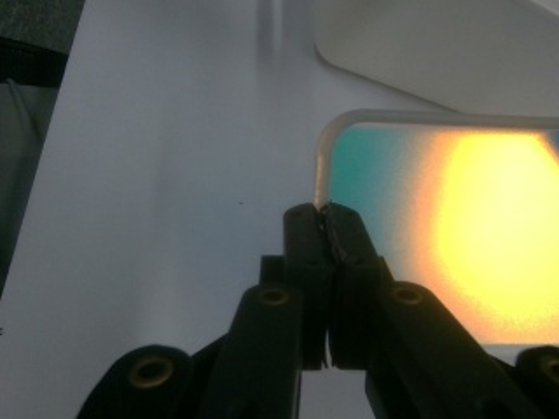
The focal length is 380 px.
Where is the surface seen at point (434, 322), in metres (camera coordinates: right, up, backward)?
(0.026, -0.019, -0.063)

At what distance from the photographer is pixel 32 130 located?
0.250 meters

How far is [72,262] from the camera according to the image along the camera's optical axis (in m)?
0.157

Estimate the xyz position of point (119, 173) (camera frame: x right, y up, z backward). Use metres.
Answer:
(-0.073, 0.016, -0.175)

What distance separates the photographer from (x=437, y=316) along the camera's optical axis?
0.210ft

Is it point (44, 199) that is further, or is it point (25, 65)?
point (25, 65)

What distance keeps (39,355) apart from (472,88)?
0.297 m

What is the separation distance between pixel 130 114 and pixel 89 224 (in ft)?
0.185

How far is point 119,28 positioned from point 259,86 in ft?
0.254

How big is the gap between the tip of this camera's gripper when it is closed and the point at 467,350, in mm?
60

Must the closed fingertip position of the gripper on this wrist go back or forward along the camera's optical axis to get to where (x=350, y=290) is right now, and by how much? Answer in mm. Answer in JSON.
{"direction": "back", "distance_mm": 37}

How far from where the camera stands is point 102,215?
0.549ft

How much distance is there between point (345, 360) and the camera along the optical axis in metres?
0.076

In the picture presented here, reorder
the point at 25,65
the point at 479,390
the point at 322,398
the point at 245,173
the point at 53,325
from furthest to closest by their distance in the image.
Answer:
the point at 25,65, the point at 245,173, the point at 322,398, the point at 53,325, the point at 479,390

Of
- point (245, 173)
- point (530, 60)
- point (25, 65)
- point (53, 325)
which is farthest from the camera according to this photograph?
point (25, 65)

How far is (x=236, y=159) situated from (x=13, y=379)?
131 millimetres

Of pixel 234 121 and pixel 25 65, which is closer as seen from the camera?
pixel 234 121

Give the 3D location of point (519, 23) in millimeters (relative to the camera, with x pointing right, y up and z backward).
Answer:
(138, 107, -214)

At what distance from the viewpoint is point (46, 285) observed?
0.151 metres

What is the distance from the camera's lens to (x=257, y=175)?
20.4cm

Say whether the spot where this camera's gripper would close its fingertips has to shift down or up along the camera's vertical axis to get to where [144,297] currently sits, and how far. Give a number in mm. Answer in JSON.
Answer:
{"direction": "down", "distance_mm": 32}

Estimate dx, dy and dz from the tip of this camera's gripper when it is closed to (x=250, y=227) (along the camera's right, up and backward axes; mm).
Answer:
(-25, -3, -81)

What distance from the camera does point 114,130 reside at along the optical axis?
0.178 metres

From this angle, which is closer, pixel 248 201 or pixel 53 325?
pixel 53 325

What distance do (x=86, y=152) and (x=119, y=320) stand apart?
76 millimetres

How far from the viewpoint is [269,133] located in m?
0.214
